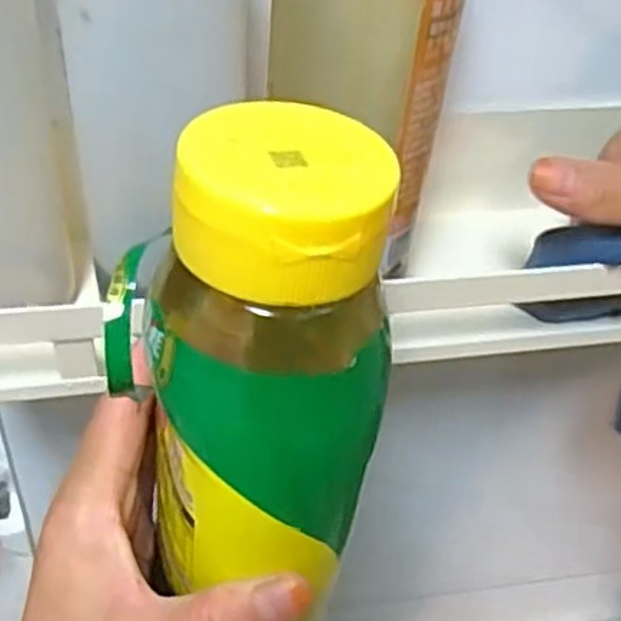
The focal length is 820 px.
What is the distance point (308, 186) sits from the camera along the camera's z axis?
0.192m

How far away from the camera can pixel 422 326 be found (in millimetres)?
360

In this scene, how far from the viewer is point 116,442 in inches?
9.91

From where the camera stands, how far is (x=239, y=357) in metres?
0.209

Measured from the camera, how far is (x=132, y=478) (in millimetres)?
254

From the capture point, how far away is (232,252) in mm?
189

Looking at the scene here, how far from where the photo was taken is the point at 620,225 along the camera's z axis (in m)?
0.315

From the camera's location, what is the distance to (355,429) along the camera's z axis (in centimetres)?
21.9
